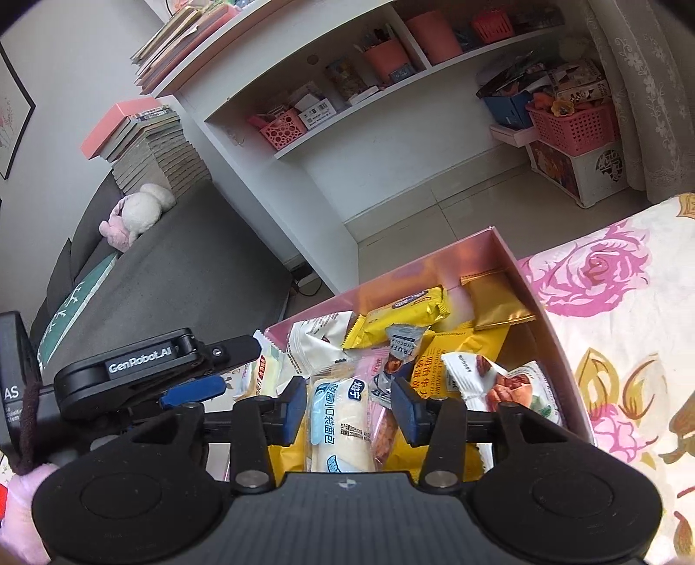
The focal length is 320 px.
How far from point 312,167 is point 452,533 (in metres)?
1.09

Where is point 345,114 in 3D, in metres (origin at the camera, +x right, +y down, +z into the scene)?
(-0.012, -0.500, 0.730)

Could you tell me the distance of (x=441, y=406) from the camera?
92mm

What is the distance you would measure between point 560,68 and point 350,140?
2.249 ft

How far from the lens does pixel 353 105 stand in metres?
0.71

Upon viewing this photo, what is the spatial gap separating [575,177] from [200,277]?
996 millimetres

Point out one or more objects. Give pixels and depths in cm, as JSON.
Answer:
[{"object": "floral cloth", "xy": [607, 348], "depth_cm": 16.6}, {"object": "plush toy", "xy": [138, 213], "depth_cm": 64.9}, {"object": "pink box", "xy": [413, 278], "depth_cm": 28.9}, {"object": "grey sofa", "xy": [173, 270], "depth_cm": 67.1}, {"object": "white bread packet", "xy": [341, 418], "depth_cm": 19.4}]

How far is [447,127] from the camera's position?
2.971 feet

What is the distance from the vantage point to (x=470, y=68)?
0.76 metres

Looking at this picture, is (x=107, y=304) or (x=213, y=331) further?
(x=213, y=331)

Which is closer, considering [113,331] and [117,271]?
[113,331]

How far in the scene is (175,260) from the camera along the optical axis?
68.7 centimetres

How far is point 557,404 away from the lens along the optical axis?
143 mm

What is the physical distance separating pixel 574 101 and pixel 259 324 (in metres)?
1.00

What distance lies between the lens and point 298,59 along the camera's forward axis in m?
0.74

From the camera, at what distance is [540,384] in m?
0.14

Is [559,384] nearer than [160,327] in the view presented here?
Yes

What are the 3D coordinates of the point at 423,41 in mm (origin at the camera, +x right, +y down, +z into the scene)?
(189, -680, 598)
